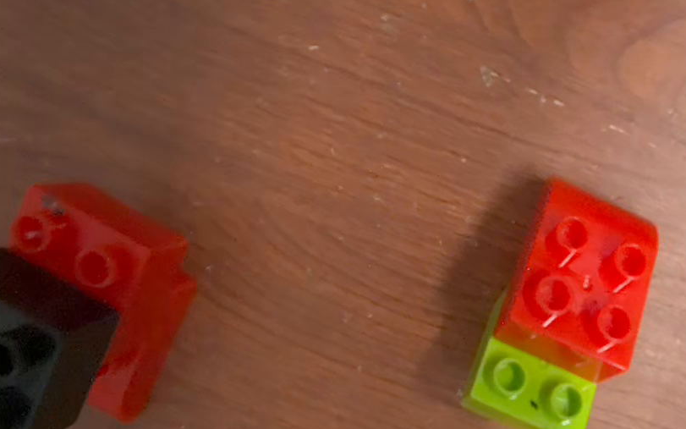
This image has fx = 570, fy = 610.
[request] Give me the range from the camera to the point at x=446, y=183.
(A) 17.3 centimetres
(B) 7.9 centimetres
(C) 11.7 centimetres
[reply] (A) 17.3 centimetres
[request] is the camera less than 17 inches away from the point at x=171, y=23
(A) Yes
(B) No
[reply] (A) Yes
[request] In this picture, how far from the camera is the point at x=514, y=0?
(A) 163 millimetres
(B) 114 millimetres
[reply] (A) 163 millimetres
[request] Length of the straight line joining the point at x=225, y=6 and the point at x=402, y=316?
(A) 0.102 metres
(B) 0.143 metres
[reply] (A) 0.102 metres
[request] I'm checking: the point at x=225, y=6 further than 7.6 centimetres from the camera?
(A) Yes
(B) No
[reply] (A) Yes
